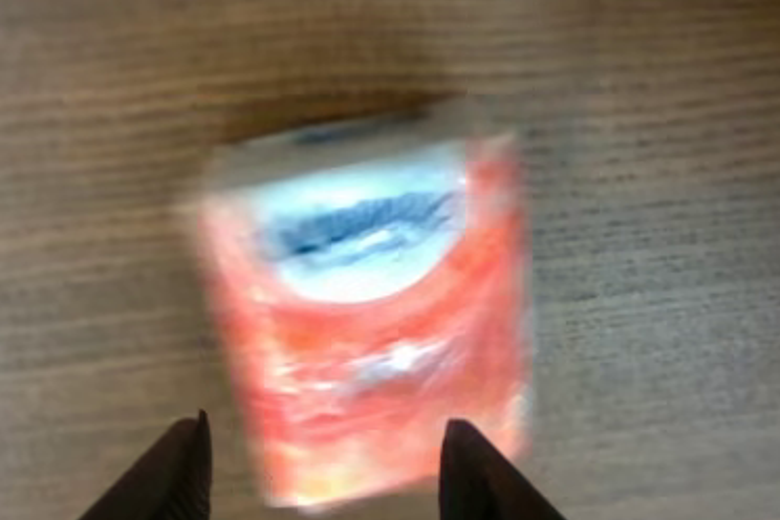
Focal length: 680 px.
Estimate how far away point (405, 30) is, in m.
0.13
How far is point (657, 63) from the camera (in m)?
0.14
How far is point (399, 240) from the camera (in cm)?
12.0
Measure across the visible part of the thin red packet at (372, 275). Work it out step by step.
Real size ≈ 7.7 cm
Endpoints: (342, 123), (414, 481)
Size in the image = √((414 - 342)² + (481 - 123)²) = 365 px
